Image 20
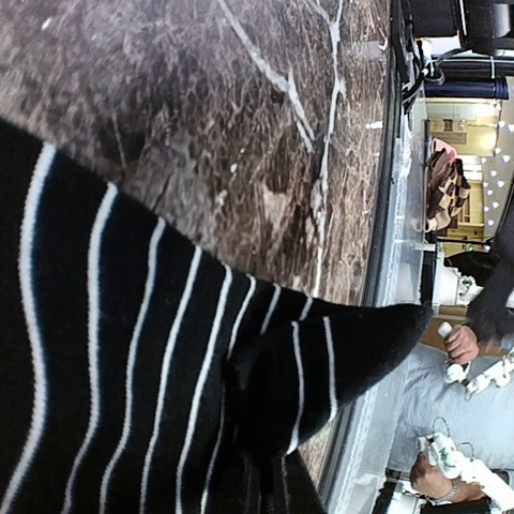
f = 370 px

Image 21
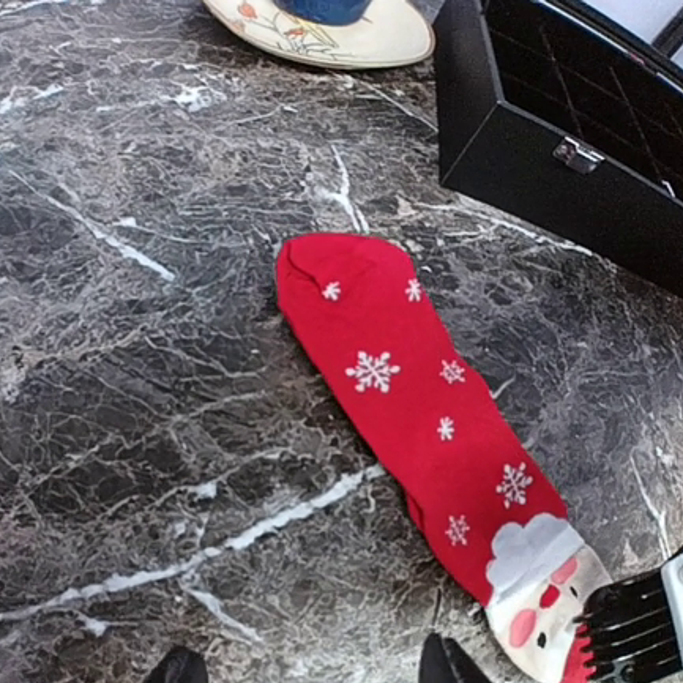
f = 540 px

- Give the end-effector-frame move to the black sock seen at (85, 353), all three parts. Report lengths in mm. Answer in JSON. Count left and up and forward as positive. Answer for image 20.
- {"left_mm": 27, "up_mm": 52, "forward_mm": -24}
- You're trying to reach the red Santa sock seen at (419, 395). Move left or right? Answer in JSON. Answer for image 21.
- {"value": "right"}
